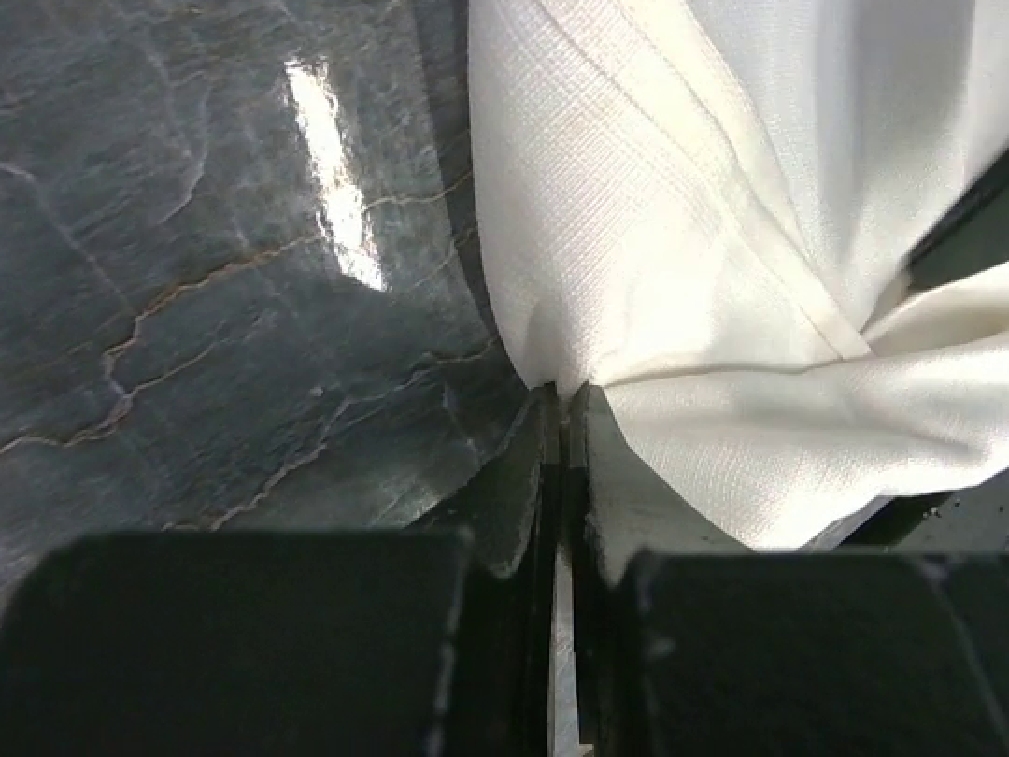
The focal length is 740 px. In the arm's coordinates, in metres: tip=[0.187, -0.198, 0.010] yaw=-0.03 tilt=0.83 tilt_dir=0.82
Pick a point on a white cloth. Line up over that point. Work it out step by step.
White cloth: at (748, 66)
Spot straight below the gripper: (552, 394)
Gap right in the picture ≈ 0.049 m
Gap up in the picture ≈ 0.066 m
Picture right, in the arm's axes = (cos(yaw), sin(yaw)) = (cos(-0.03), sin(-0.03)) = (1.000, -0.030)
Picture up, in the arm's axes = (-sin(yaw), cos(yaw)) = (0.030, 1.000)
Move = gap right × picture right + gap up × picture up = 0.049 × (1.000, -0.030) + 0.066 × (0.030, 1.000) = (0.051, 0.065) m
Goal = tip + move = (0.187, -0.198) + (0.051, 0.065) = (0.238, -0.133) m
Distance to move = √(0.051² + 0.065²) = 0.083 m
Already lined up (within 0.02 m)? 0.083 ≥ 0.02, so no
